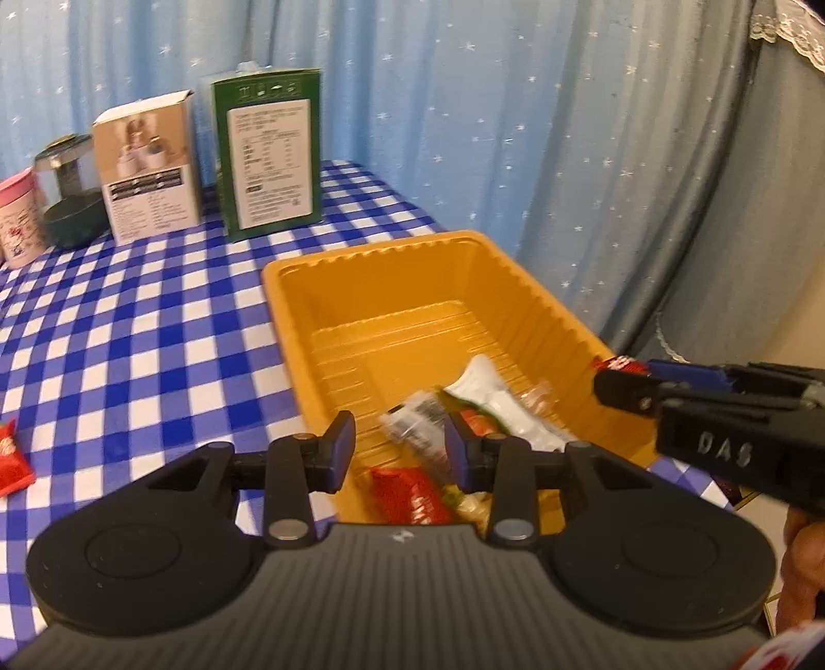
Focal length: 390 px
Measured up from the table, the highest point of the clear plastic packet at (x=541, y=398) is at 2 cm.
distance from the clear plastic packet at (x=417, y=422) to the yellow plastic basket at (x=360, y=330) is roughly 12 cm
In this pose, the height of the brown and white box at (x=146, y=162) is 18 cm.
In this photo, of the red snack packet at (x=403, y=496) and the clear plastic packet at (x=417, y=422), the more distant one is the clear plastic packet.
